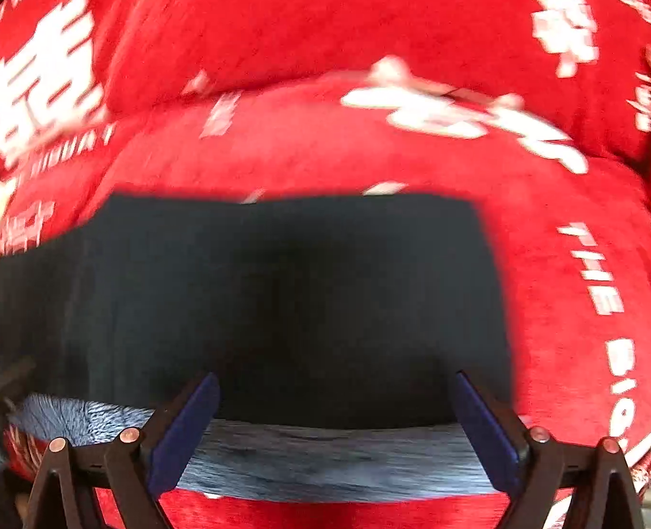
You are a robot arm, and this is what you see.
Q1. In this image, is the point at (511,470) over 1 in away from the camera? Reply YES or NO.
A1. YES

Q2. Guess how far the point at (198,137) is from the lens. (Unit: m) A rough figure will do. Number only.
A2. 0.29

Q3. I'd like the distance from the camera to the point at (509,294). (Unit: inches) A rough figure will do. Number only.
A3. 7

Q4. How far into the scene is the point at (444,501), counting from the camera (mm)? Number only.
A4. 118

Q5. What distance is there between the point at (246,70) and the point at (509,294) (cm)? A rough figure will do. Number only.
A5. 39

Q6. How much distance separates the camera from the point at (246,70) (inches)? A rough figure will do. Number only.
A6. 13

